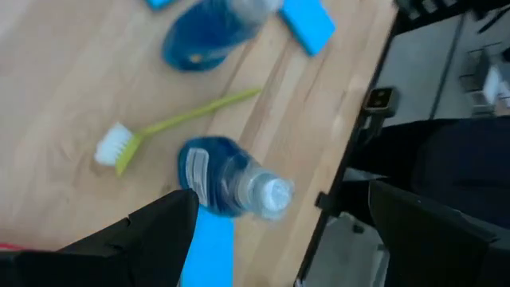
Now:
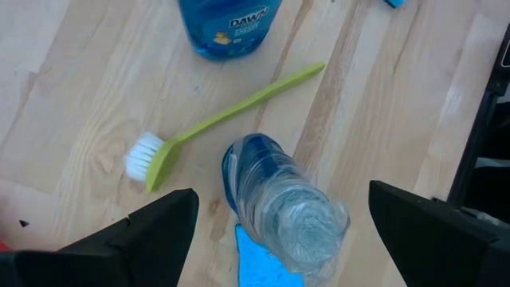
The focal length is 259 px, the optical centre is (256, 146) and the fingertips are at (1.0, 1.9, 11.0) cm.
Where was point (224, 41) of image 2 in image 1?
[196, 60]
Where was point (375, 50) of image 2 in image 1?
[295, 84]
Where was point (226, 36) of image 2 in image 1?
[201, 57]
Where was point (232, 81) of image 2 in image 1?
[190, 90]
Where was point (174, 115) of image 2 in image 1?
[138, 111]
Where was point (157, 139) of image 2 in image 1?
[127, 130]
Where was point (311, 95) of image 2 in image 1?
[249, 110]
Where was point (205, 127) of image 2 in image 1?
[169, 125]
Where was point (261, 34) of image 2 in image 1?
[220, 59]
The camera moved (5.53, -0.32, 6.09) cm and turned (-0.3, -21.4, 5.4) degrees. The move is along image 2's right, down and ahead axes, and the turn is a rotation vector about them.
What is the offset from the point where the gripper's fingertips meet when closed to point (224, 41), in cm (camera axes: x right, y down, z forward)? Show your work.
In image 1: (196, 60)
Lens distortion: small
With the camera's turn undone = (196, 60) rotated by (0.3, 21.4, -5.4) degrees = (286, 62)
Disparity in x = 286 − 224 = 62 px
Pixels from centre = 286 − 256 = 30 px
Depth = (focal length × move right − pixels from centre × move ahead) / disparity = (259 × 5.53 − 30 × 6.09) / 62 = (1432.27 − 182.7) / 62 = 1249.57 / 62 = 20.2 cm
Right of the camera = (x − centre x) × depth / focal length = (224 − 256) × 20.2 / 259 = -2.5 cm
Down from the camera = (y − centre y) × depth / focal length = (41 − 146) × 20.2 / 259 = -8.2 cm
From the fingertips = (right, down, depth) − fingertips = (-2.5, -8.2, 20.2) − (1.0, 1.9, 11.0) = (-3.5, -10.1, 9.2) cm
Between the fingers? no
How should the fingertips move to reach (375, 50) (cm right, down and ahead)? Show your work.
In image 1: (295, 84)
Lens distortion: small, but there's too little parallax to triangulate reliably
Estimated depth ≈ 26.9 cm
Right of the camera ≈ 12.5 cm
Down from the camera ≈ -10.1 cm
From the fingertips = (right, down, depth) − fingertips = (12.5, -10.1, 26.9) − (1.0, 1.9, 11.0) = (11.5, -12.0, 15.9) cm
Between the fingers? no
